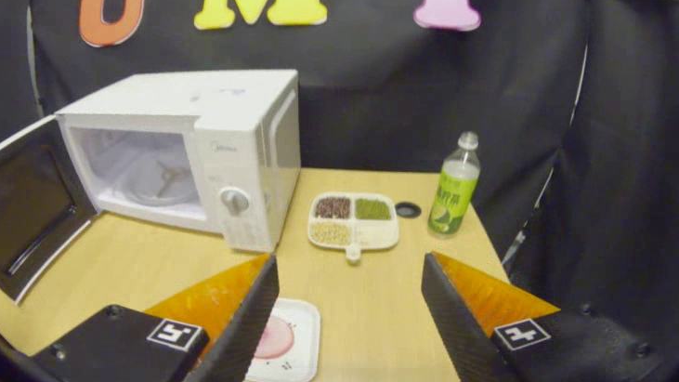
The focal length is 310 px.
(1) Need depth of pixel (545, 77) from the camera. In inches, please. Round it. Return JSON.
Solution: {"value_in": 23}
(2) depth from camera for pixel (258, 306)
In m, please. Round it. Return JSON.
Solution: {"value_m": 0.12}
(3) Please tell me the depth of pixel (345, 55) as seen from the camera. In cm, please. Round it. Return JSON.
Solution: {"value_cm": 64}
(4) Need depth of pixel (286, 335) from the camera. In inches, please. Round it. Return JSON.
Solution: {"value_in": 13}
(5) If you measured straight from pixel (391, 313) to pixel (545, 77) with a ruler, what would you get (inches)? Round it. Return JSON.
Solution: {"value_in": 29}
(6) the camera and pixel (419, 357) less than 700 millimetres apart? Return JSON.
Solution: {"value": true}
